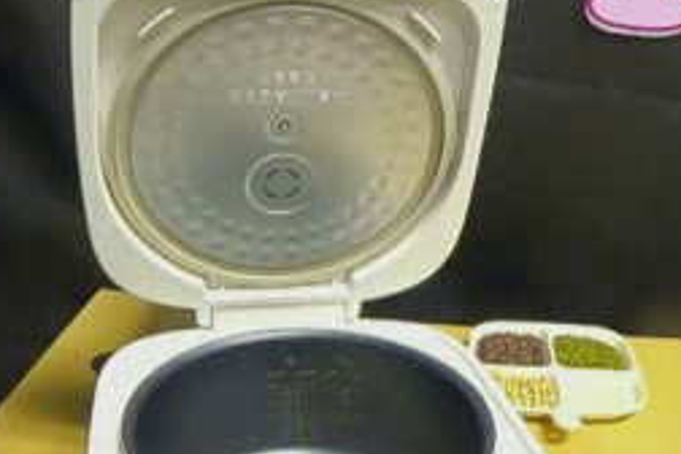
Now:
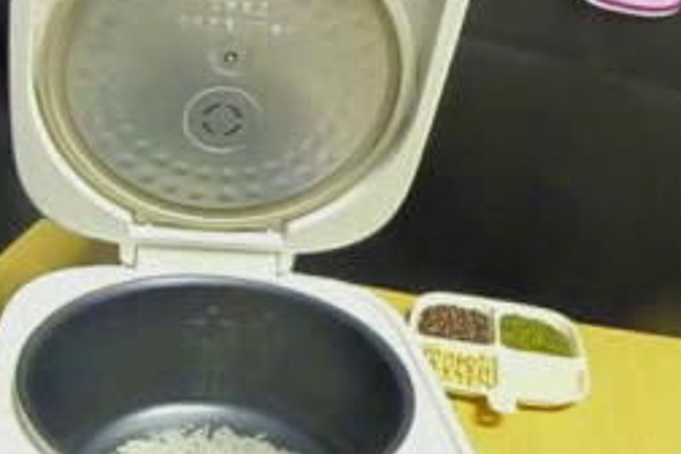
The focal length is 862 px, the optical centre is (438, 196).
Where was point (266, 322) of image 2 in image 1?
[342, 368]
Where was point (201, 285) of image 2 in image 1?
[278, 339]
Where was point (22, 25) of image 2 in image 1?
[87, 115]
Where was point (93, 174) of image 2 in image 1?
[165, 247]
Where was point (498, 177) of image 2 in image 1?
[526, 201]
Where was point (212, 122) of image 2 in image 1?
[272, 187]
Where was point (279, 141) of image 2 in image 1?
[336, 199]
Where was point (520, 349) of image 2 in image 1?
[576, 367]
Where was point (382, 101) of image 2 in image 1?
[428, 151]
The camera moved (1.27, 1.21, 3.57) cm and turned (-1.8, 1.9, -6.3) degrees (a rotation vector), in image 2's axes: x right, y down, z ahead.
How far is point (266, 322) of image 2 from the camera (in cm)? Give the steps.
In image 1: (342, 368)
Lens distortion: too large to triangulate
Depth by eye: about 50.2 cm
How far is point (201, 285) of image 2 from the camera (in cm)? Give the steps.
In image 1: (278, 339)
Lens distortion: too large to triangulate
Depth by eye: about 48.9 cm
